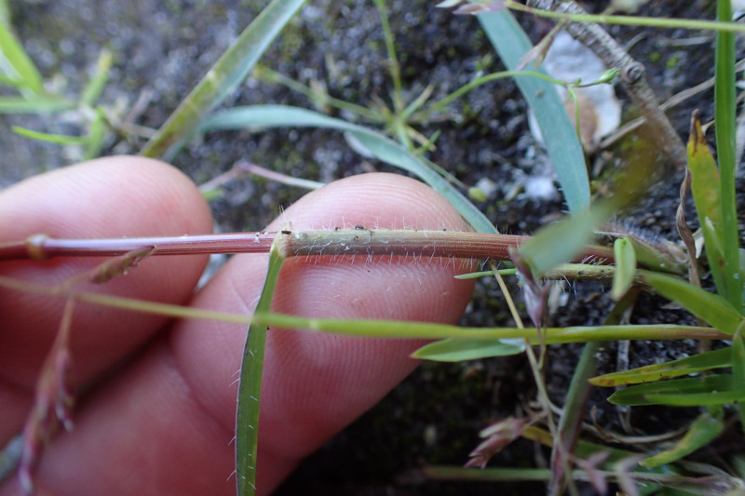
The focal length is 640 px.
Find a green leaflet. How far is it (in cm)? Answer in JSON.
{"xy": [467, 349], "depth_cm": 4.6}
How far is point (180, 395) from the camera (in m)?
0.070
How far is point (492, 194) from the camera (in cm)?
6.7
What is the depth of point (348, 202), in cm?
5.6
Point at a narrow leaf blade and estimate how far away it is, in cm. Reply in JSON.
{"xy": [543, 108], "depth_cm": 5.5}
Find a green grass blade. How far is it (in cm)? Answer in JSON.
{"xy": [361, 136], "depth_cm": 6.0}
